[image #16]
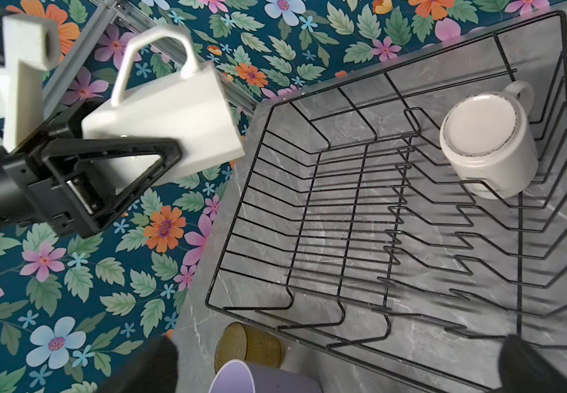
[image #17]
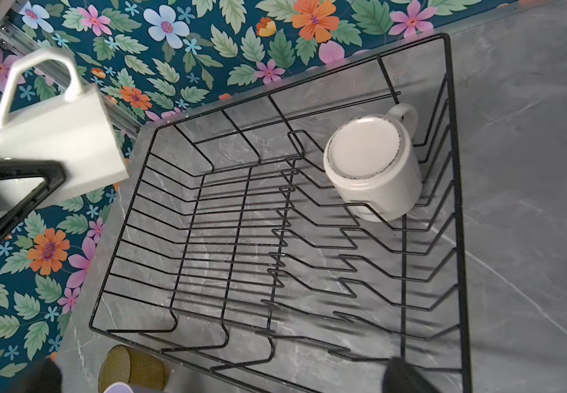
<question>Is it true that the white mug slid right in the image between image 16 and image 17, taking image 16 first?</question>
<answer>no</answer>
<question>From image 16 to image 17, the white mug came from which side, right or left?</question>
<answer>right</answer>
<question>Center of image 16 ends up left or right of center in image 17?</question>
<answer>left</answer>
